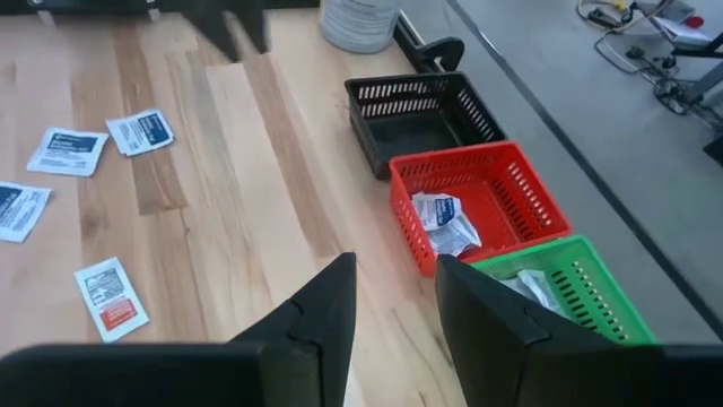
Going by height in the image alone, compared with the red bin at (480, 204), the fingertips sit lower.
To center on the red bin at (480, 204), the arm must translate right.
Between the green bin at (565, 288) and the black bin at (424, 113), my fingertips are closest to the green bin.
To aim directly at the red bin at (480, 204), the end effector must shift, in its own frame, down.
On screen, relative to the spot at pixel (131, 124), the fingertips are lower.
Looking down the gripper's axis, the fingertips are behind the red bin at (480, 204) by 28.4 cm.
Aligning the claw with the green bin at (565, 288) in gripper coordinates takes 18.8 cm right and 14.6 cm down.
